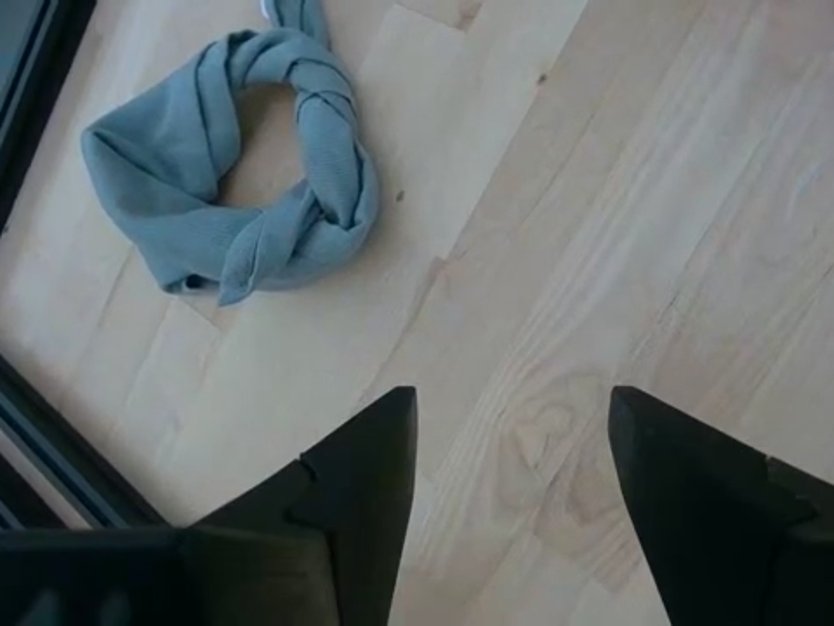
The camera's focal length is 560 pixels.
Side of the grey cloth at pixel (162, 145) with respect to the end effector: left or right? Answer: left
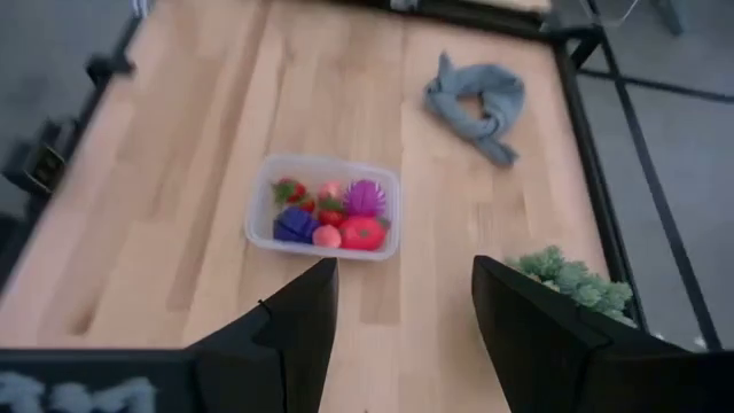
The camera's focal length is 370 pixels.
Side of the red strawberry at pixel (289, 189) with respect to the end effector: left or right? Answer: left
